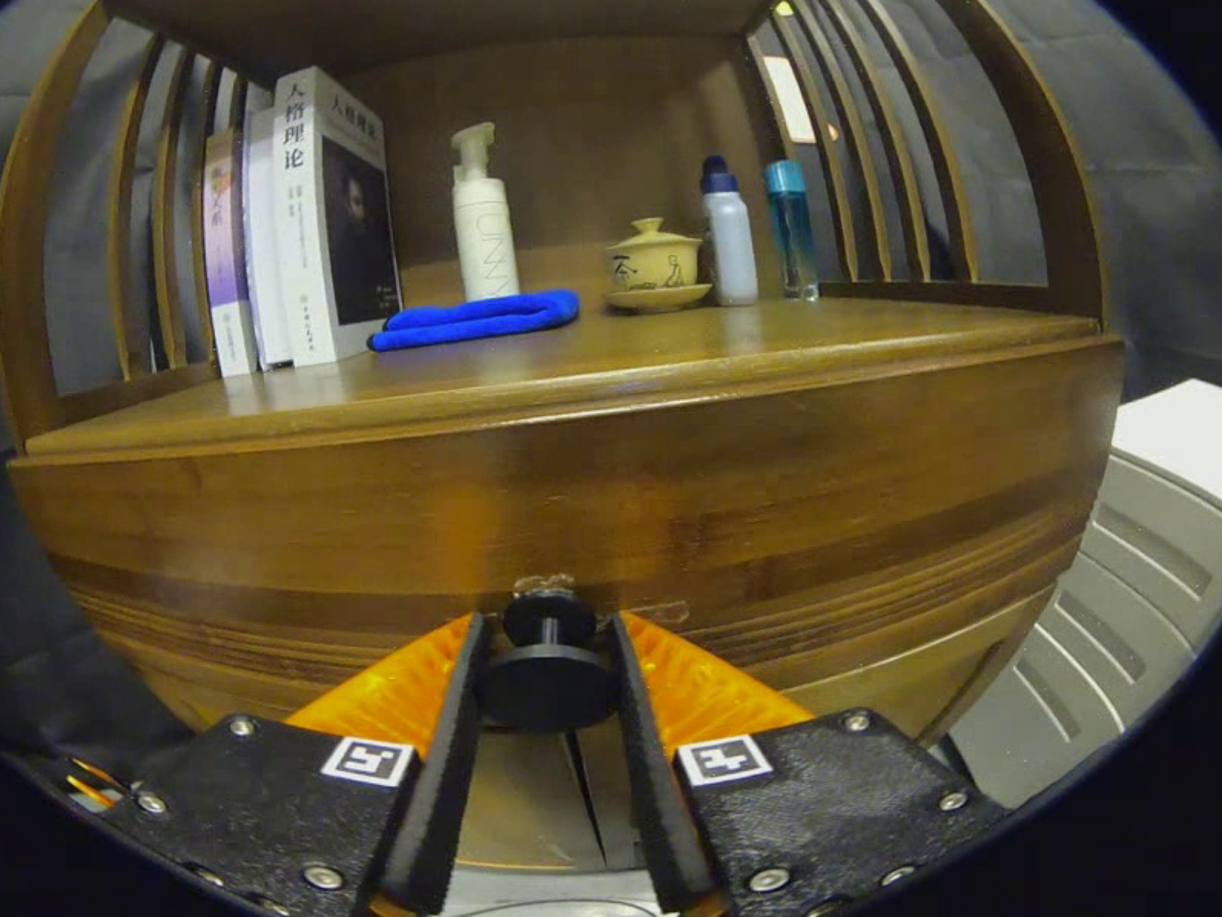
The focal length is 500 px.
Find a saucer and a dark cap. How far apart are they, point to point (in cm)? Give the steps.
Saucer: at (659, 301), depth ≈ 37.0 cm
Dark cap: at (717, 178), depth ≈ 34.9 cm
Gap in the image plane ≈ 12.9 cm
Depth gap = 37.0 - 34.9 = 2.1 cm
Distance = √(gap in the image plane² + depth gap²) = √(12.9² + 2.1²) = 13.1 cm
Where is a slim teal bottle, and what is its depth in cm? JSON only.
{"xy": [791, 229], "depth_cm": 38.0}
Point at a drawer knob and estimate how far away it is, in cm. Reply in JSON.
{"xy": [550, 673], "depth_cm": 10.9}
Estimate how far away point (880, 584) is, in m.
0.139
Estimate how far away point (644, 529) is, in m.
0.141
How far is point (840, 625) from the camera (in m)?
0.141
